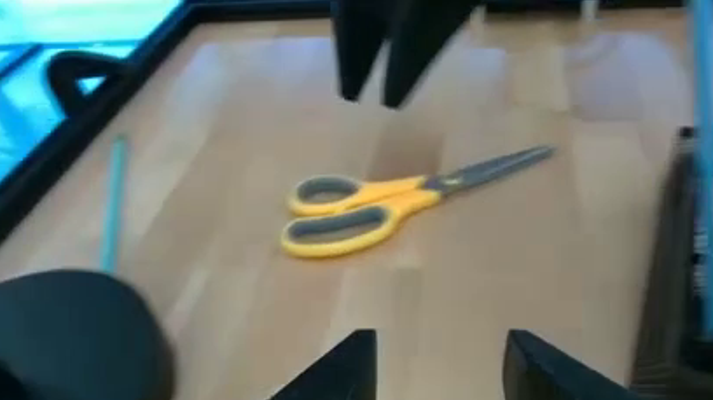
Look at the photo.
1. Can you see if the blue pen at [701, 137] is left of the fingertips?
no
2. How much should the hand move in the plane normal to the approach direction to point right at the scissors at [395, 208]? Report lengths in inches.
left: 0.3 in; down: 1.5 in
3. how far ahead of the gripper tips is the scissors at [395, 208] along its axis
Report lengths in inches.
9.9 in
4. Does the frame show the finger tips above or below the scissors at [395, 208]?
below
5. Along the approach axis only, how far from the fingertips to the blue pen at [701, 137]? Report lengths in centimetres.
11.3 cm
